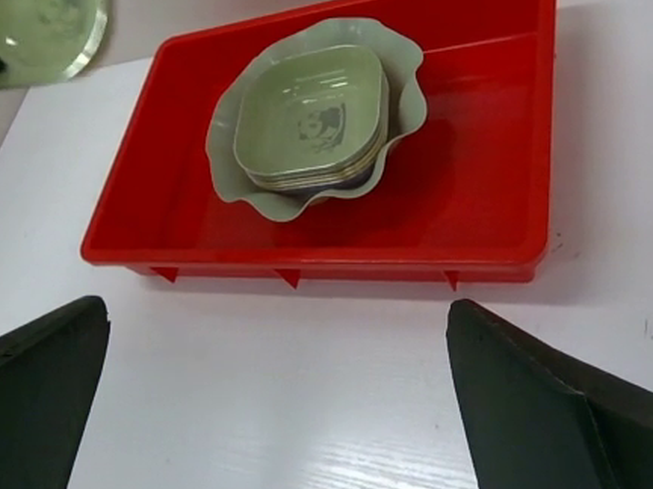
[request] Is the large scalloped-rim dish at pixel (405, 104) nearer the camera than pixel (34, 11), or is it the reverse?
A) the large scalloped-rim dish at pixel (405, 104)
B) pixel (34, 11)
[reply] B) pixel (34, 11)
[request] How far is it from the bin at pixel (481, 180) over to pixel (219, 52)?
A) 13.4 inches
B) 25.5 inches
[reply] A) 13.4 inches
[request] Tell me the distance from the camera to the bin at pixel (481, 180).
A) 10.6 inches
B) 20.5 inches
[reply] B) 20.5 inches
